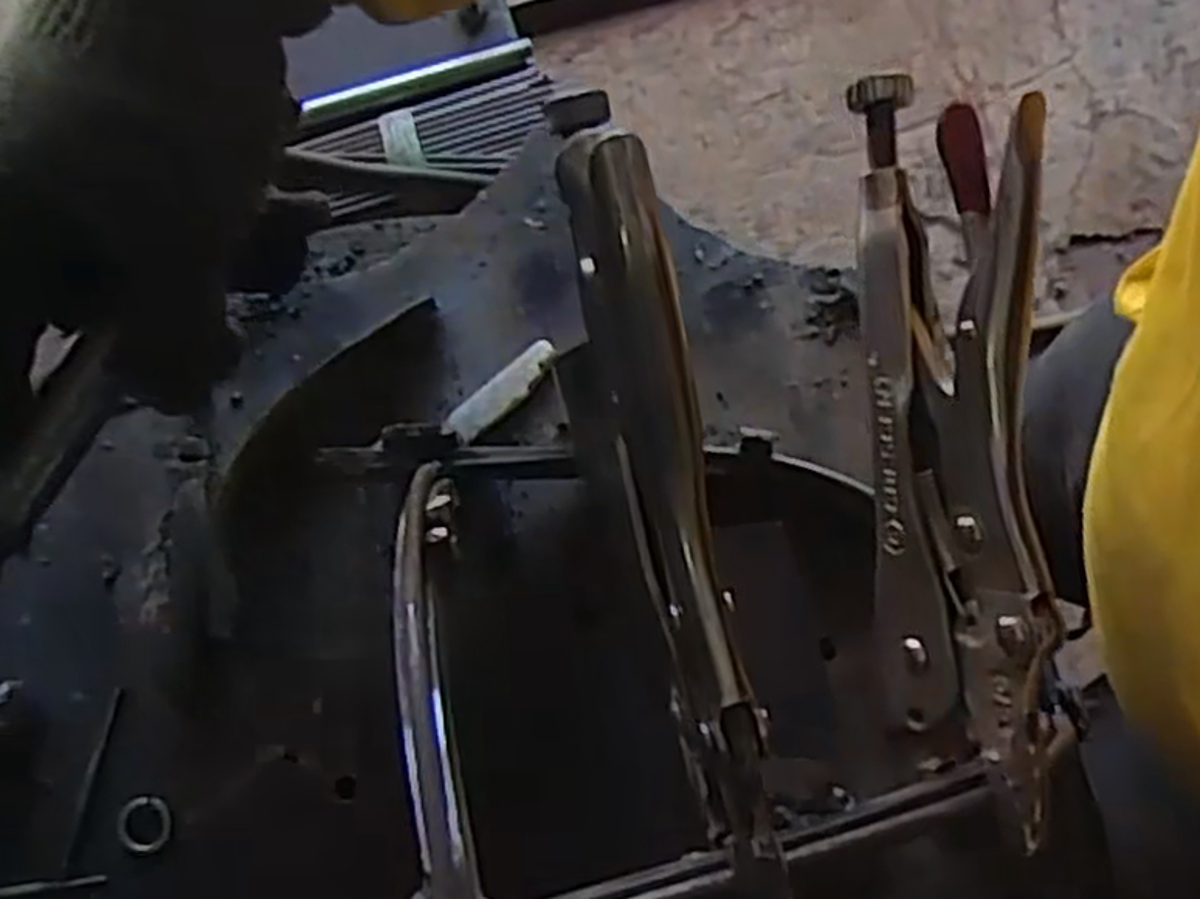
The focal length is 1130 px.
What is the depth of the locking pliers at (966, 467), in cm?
26.2
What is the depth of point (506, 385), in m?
0.38
